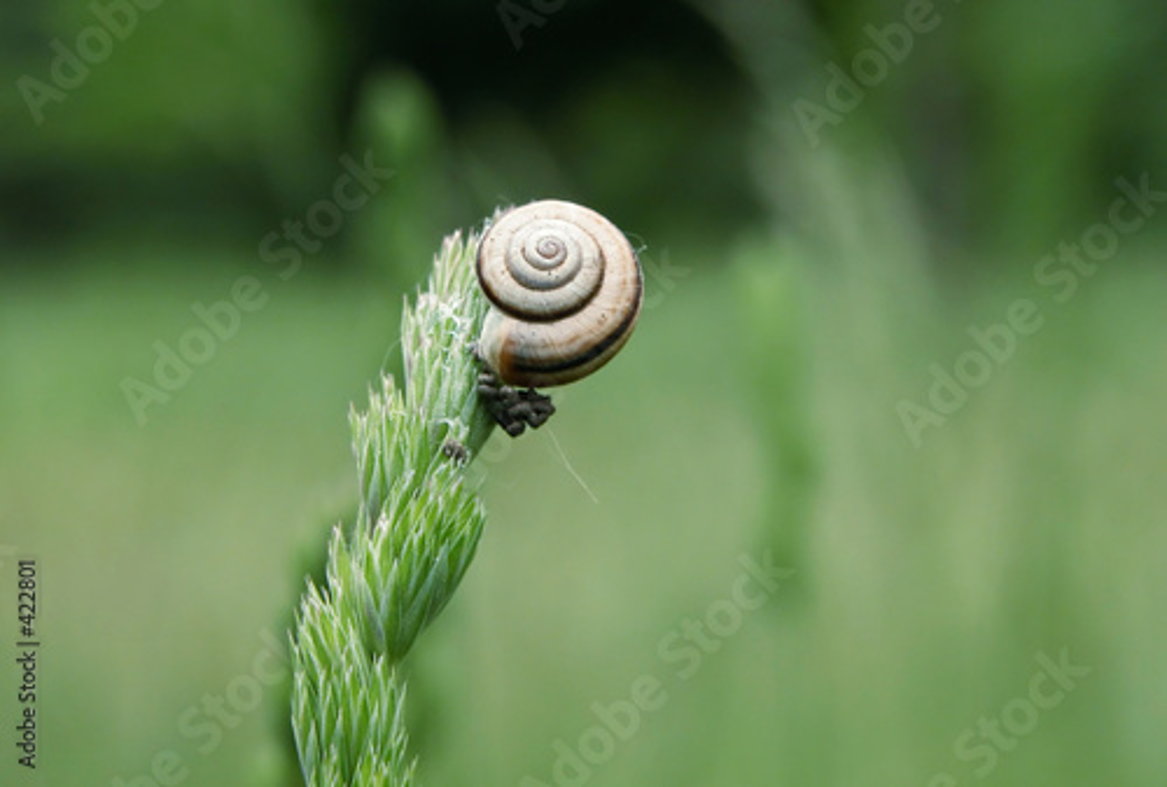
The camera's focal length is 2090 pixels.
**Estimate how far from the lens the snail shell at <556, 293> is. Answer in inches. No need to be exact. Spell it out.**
eight inches

